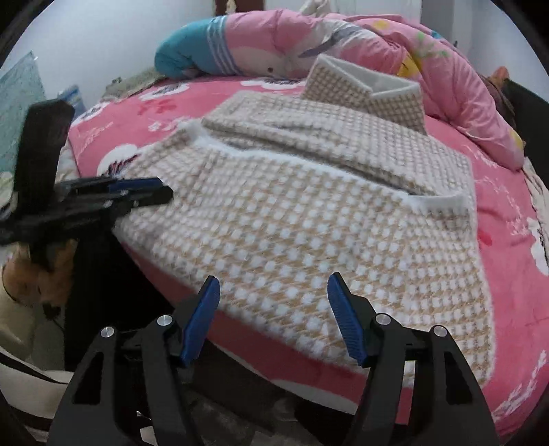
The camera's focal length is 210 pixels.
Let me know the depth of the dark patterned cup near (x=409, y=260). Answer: I'd need a view that shows the dark patterned cup, and this one doesn't.
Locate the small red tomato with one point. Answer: I can't find the small red tomato in this picture.
